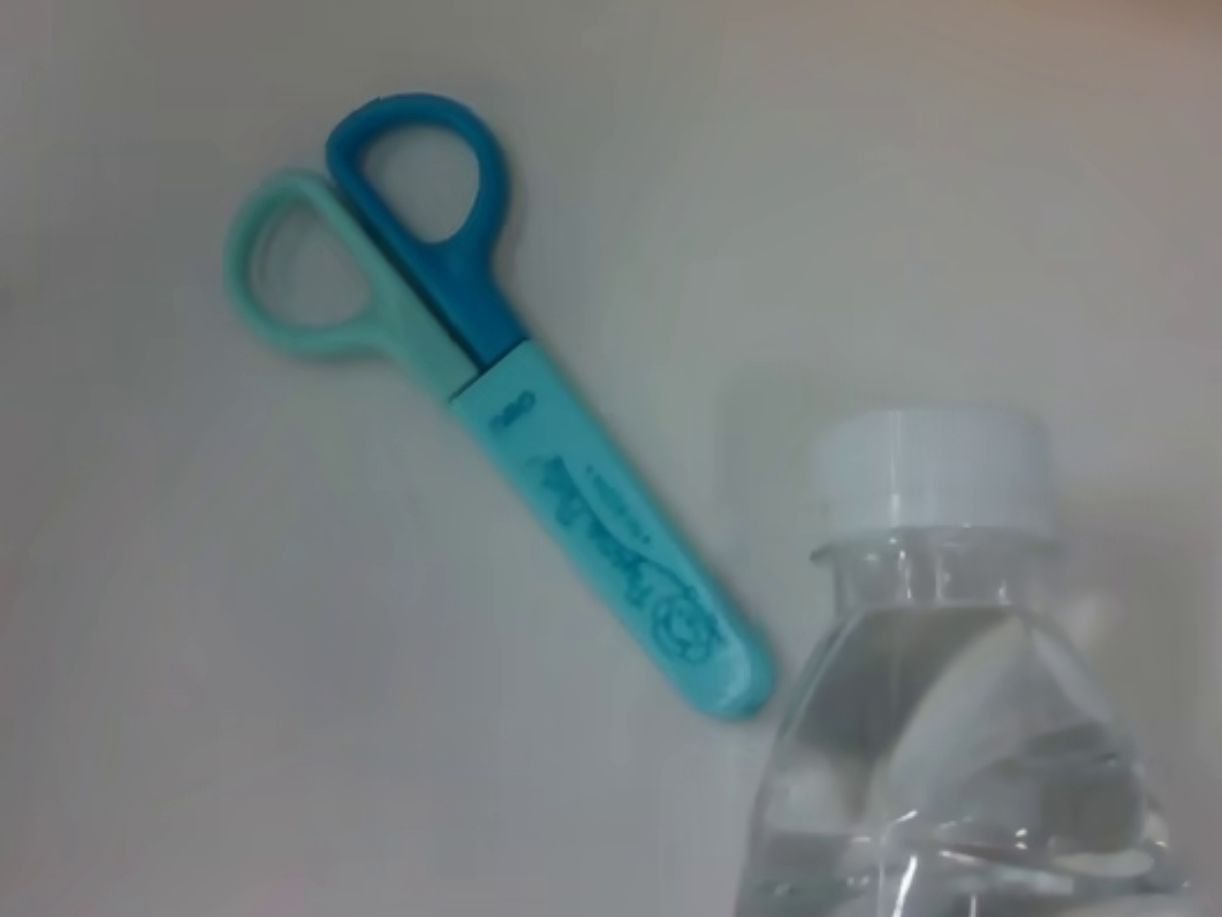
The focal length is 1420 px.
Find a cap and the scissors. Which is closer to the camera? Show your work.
Cap: at (904, 467), depth ≈ 18.1 cm
Scissors: at (435, 315), depth ≈ 24.1 cm
Comparison: 18.1 < 24.1
Closer: cap
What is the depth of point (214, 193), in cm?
25.8
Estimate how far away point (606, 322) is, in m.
0.24
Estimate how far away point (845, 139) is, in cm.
23.7
